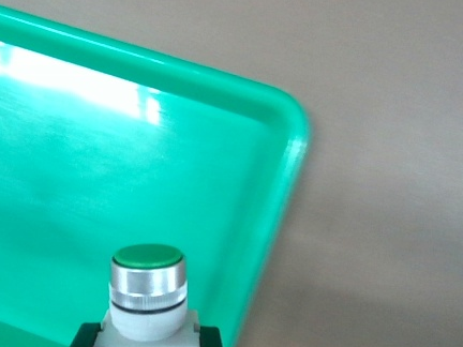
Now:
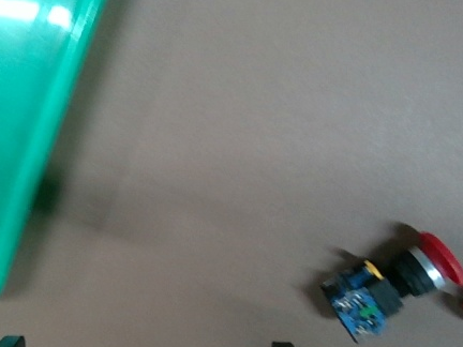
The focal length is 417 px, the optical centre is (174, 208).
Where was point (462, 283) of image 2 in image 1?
out of view
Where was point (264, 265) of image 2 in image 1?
out of view
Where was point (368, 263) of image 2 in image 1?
out of view
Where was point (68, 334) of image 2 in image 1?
out of view
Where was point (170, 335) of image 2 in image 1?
out of view
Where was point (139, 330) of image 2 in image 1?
out of view
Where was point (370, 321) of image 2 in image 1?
out of view
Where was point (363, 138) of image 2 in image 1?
out of view
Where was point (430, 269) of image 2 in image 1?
out of view
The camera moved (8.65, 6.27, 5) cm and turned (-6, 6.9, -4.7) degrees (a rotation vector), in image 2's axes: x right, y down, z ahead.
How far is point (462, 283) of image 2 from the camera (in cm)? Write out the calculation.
Same point in image 1: out of view, so can't triangulate
Depth ≈ 24.7 cm
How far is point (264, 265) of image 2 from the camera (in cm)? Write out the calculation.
Same point in image 1: out of view, so can't triangulate
Depth ≈ 28.3 cm
